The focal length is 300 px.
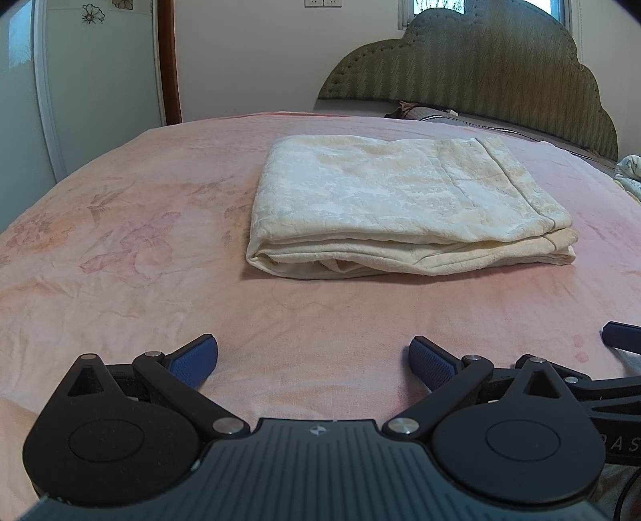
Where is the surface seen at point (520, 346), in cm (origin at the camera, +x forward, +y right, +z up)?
(14.2, 11.9, -4.5)

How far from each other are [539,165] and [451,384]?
0.596m

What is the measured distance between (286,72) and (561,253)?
4.533 feet

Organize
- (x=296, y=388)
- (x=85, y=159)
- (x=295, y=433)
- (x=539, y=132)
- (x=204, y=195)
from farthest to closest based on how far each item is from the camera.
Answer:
(x=539, y=132)
(x=85, y=159)
(x=204, y=195)
(x=296, y=388)
(x=295, y=433)

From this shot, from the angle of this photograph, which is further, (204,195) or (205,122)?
(205,122)

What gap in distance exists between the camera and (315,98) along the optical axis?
125.6 cm

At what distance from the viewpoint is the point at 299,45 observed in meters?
1.093

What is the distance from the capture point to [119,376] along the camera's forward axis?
0.254 ft

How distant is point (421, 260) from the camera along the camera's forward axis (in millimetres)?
177

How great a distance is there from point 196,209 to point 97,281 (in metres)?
0.113

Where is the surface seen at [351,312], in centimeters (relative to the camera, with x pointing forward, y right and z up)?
(16.5, 1.9, -2.4)

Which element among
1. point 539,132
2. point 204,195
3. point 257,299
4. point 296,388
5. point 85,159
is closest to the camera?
point 296,388

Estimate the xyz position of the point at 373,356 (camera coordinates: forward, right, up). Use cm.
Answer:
(14.2, 2.7, -4.3)

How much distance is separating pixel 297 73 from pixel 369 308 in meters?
1.383

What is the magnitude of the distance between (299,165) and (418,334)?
0.177m

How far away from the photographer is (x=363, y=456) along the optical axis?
0.052 metres

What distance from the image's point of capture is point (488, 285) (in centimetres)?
18.3

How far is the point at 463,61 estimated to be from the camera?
1046 millimetres

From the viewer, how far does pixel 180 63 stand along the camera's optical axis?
1.114 meters

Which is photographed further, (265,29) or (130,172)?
(265,29)

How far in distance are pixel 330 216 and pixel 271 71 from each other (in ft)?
4.478

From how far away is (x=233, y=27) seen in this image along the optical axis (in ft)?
3.350

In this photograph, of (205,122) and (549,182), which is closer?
(549,182)
